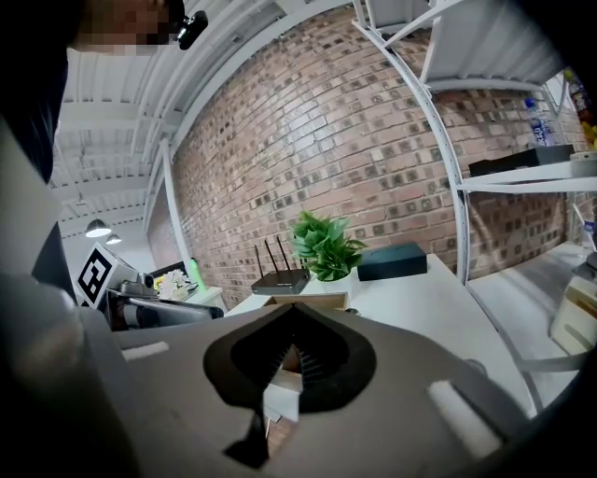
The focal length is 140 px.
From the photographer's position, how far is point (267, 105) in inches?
24.96

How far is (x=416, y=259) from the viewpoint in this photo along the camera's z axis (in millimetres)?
365

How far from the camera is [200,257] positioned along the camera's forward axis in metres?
1.42

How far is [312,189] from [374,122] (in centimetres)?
39.9

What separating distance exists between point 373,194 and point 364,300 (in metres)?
0.40

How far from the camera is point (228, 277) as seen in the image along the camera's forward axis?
1.19m

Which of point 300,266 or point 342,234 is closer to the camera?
point 342,234

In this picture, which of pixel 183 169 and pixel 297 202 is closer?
pixel 297 202

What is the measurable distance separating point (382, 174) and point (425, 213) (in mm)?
230

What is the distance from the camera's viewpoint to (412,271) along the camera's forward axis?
37.7 cm

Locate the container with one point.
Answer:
[306,299]

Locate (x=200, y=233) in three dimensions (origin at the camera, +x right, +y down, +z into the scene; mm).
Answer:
(-997, -14, 1288)

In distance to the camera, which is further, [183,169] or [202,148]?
[183,169]

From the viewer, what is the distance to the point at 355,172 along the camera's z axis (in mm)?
534

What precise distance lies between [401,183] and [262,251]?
822 millimetres

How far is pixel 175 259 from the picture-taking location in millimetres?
2045

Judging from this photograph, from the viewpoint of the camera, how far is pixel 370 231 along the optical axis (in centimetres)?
55.9

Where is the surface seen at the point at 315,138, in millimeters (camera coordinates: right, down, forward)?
(86, -445, 574)
